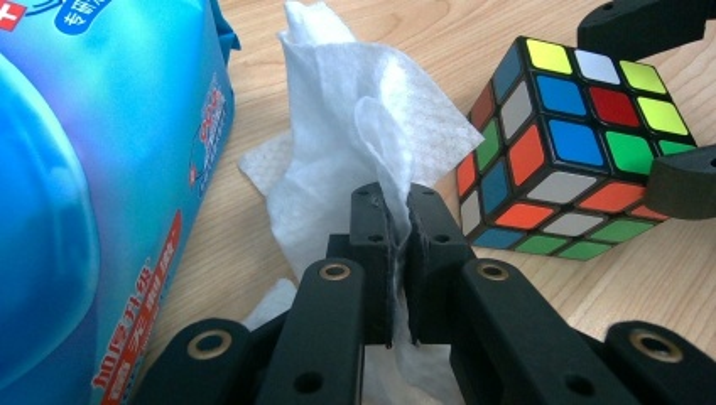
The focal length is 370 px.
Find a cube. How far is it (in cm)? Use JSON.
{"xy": [574, 115], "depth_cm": 10.9}
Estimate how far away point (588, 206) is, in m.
0.114
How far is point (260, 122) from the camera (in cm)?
15.7
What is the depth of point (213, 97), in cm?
12.0
